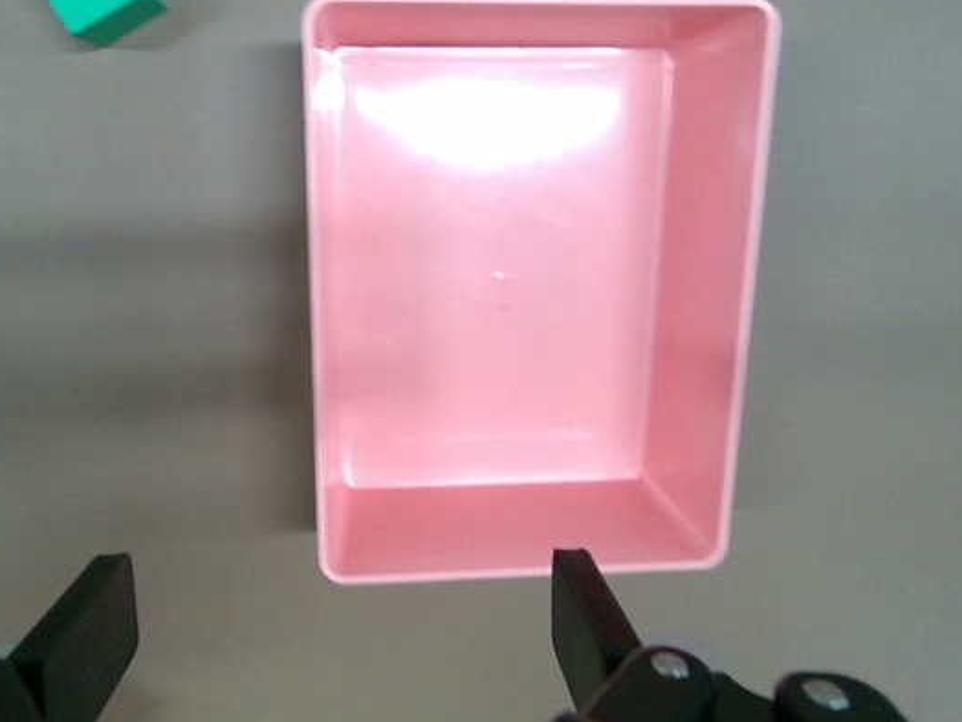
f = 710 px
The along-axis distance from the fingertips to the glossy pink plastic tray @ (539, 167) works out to 0.314 m.
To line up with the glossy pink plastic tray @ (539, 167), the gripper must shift right.
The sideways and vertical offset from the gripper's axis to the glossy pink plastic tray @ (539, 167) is 0.111 m right and 0.113 m up.
